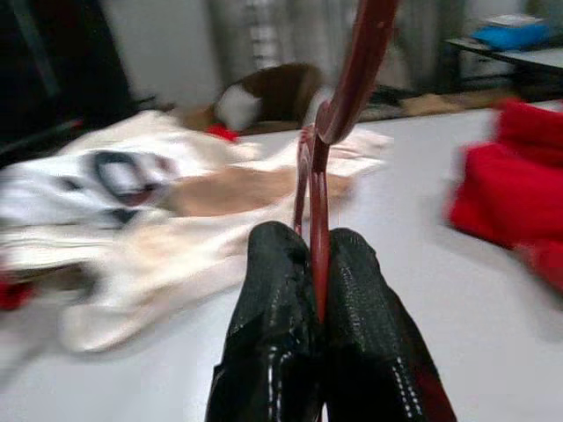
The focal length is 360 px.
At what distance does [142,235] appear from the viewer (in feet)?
1.143

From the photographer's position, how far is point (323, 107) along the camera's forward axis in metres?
0.075

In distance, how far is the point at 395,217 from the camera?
1.374 ft

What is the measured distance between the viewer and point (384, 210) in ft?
1.439

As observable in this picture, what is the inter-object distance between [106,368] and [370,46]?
0.312 meters

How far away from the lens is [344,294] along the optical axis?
0.221 ft

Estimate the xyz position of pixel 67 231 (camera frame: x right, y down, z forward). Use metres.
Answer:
(-0.216, 0.023, 0.369)

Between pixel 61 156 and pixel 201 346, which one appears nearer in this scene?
pixel 201 346

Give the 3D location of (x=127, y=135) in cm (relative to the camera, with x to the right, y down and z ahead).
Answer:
(-23.3, -11.2, 55.6)

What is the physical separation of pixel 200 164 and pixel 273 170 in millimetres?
131

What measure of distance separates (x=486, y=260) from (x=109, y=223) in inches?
14.42

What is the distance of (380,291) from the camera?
0.220ft

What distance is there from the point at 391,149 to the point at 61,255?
51.6cm

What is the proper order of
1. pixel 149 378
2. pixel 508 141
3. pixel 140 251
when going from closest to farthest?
1. pixel 149 378
2. pixel 140 251
3. pixel 508 141

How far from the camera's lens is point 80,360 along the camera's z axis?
29.6 centimetres

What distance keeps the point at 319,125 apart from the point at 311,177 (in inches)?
0.70

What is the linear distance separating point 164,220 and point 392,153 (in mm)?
407

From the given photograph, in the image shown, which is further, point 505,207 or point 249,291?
point 505,207

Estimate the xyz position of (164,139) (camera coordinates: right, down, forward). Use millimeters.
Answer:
(-166, -101, 526)

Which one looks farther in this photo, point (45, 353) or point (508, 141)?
point (508, 141)

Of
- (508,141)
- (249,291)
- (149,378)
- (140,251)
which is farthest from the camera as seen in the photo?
(508,141)

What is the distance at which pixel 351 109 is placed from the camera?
0.066 m

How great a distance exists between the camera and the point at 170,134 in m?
0.548
